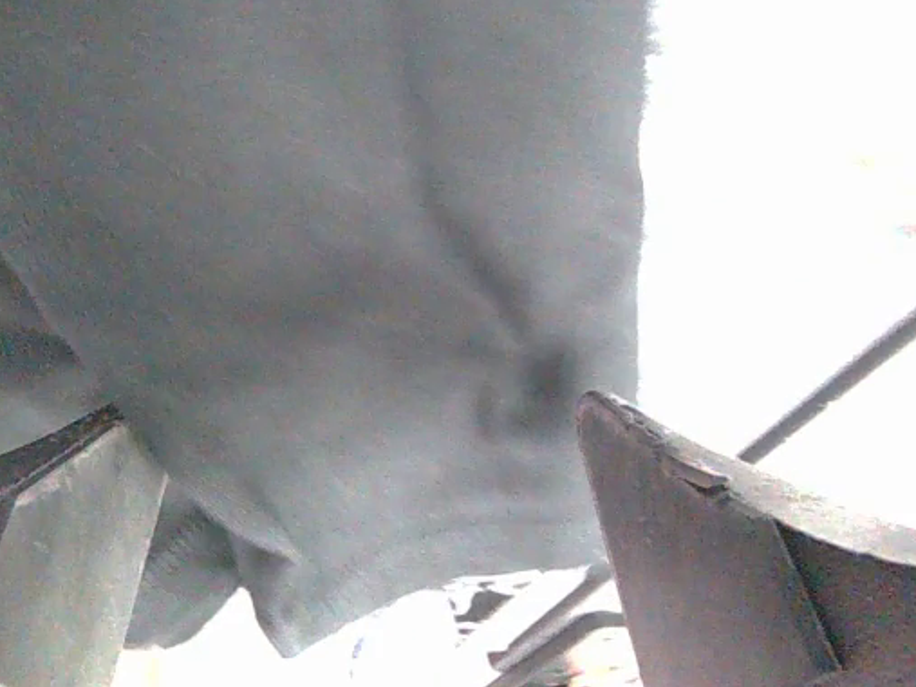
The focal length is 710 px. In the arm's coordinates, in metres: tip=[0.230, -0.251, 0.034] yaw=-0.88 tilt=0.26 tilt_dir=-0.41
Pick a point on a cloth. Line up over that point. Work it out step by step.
Cloth: pixel (268, 152)
Where the gripper would land: (373, 396)
Offset right in the image ~ -0.016 m
Offset up in the image ~ 0.055 m
Image right, in the arm's axes = (cos(yaw), sin(yaw)) = (cos(-0.88), sin(-0.88)) = (0.637, -0.771)
Image up, in the arm's axes = (-sin(yaw), cos(yaw)) = (0.771, 0.637)
Move = offset right * image right + offset up * image up = -0.016 * (0.637, -0.771) + 0.055 * (0.771, 0.637) = (0.032, 0.047) m
Target = tip + move = (0.230, -0.251) + (0.032, 0.047) = (0.262, -0.204) m
Length of the move = sqrt(0.032**2 + 0.047**2) = 0.057 m
Lined up before moving (within 0.02 m)? 0.057 >= 0.02, so no
